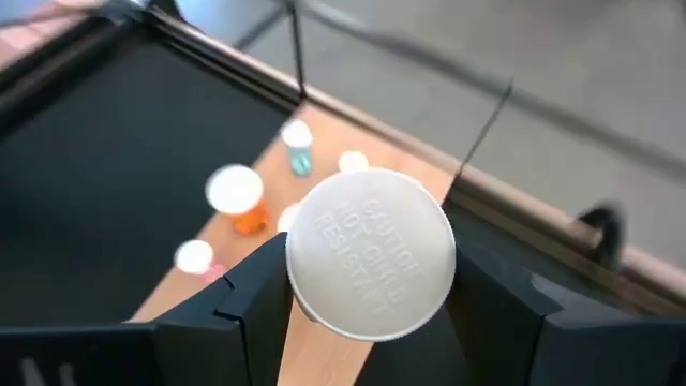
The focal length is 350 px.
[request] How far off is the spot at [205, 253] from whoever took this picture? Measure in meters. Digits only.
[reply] 0.287
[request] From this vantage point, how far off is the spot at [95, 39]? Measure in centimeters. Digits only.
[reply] 52.7
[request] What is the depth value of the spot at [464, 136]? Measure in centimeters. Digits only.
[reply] 137.0
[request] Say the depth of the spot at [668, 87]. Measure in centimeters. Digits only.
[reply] 153.3
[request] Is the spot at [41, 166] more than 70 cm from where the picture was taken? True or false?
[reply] False.
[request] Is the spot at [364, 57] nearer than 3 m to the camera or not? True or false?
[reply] True.
